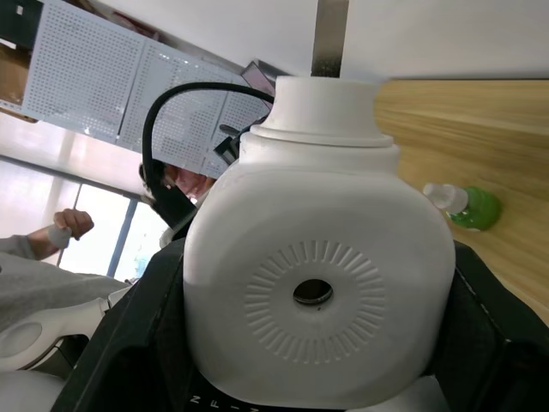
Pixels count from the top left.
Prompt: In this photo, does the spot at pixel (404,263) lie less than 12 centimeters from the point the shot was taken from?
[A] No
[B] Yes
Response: [B]

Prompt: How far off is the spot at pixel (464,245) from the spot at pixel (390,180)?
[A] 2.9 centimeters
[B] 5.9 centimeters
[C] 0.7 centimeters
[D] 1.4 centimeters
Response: [A]

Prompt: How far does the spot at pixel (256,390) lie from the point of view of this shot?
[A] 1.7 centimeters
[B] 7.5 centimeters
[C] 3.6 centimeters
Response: [B]

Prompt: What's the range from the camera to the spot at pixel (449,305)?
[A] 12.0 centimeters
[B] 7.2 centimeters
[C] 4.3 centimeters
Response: [B]

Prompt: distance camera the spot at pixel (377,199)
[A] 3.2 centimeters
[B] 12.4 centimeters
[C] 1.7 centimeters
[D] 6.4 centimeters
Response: [D]

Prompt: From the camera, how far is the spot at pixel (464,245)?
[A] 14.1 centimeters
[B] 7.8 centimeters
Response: [B]

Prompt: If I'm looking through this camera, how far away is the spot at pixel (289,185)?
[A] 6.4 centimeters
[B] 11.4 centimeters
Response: [A]

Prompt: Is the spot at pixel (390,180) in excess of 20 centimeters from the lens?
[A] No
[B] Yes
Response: [A]

